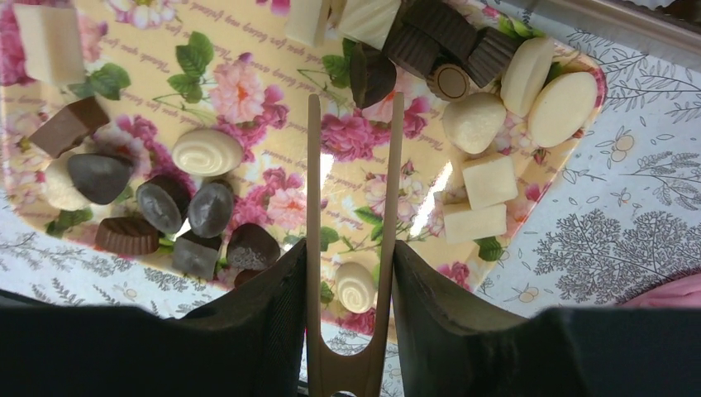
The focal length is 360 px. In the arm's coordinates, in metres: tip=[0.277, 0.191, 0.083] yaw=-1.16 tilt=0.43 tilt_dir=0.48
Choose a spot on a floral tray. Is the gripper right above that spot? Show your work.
Floral tray: pixel (241, 76)
Going straight down, the gripper lands at: (357, 180)
Offset right in the picture ≈ -0.061 m
Offset up in the picture ≈ 0.060 m
Picture right, in the arm's axes = (cos(yaw), sin(yaw)) = (cos(-1.16), sin(-1.16)) = (0.399, -0.917)
Picture up, in the arm's axes = (-sin(yaw), cos(yaw)) = (0.917, 0.399)
Move = offset right * picture right + offset up * picture up = -0.061 * (0.399, -0.917) + 0.060 * (0.917, 0.399) = (0.031, 0.080) m
New position = tip + move = (0.277, 0.191) + (0.031, 0.080) = (0.308, 0.271) m
Length of the move = sqrt(0.031^2 + 0.080^2) = 0.086 m
Lined up (within 0.02 m)? 0.086 >= 0.02, so no
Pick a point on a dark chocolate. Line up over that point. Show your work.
Dark chocolate: pixel (98, 171)
Going straight down, the gripper lands at: (357, 180)
Offset right in the picture ≈ -0.144 m
Offset up in the picture ≈ 0.013 m
Picture right, in the arm's axes = (cos(yaw), sin(yaw)) = (cos(-1.16), sin(-1.16)) = (0.399, -0.917)
Picture up, in the arm's axes = (-sin(yaw), cos(yaw)) = (0.917, 0.399)
Move = offset right * picture right + offset up * picture up = -0.144 * (0.399, -0.917) + 0.013 * (0.917, 0.399) = (-0.046, 0.137) m
New position = tip + move = (0.277, 0.191) + (-0.046, 0.137) = (0.231, 0.328) m
Length of the move = sqrt((-0.046)^2 + 0.137^2) = 0.145 m
Lined up already (within 0.02 m)? 0.145 >= 0.02, so no
